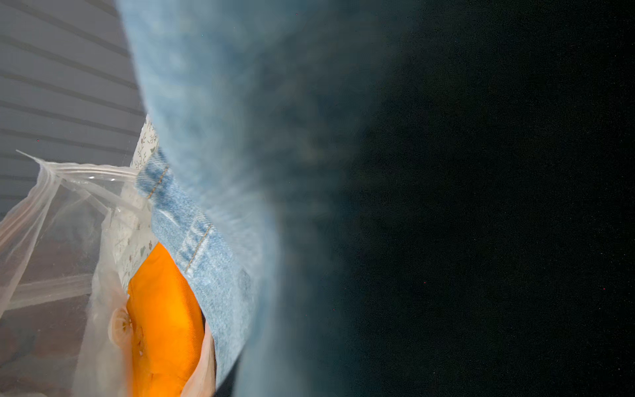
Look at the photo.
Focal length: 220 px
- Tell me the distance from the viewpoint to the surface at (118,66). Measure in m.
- 0.432 meters
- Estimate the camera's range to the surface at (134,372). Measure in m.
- 0.357 meters
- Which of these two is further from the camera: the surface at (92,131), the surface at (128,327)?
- the surface at (92,131)
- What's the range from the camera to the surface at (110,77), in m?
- 0.438 meters
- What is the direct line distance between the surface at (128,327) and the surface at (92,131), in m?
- 0.396 meters
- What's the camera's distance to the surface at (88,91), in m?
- 0.435 meters
